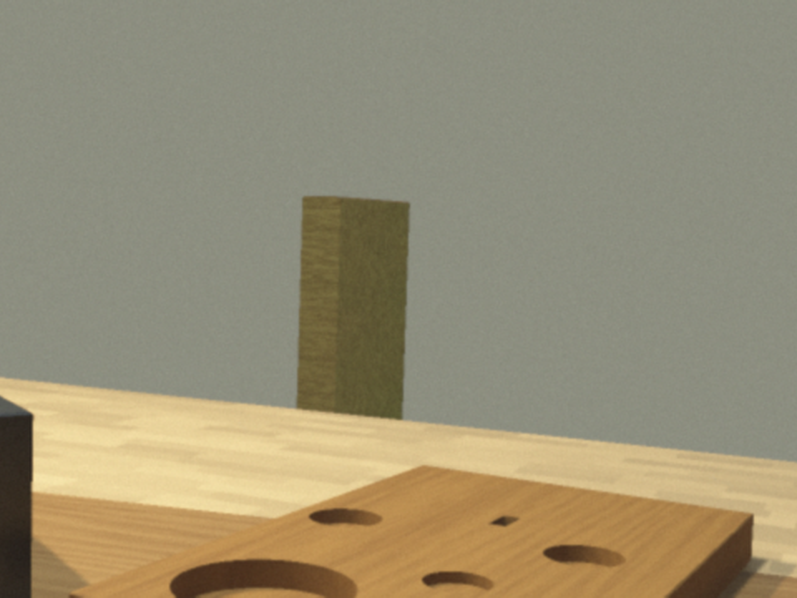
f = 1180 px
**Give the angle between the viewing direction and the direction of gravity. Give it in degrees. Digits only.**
86

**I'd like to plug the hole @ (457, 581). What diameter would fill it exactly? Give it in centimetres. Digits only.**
2

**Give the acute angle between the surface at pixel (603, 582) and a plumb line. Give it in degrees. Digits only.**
90

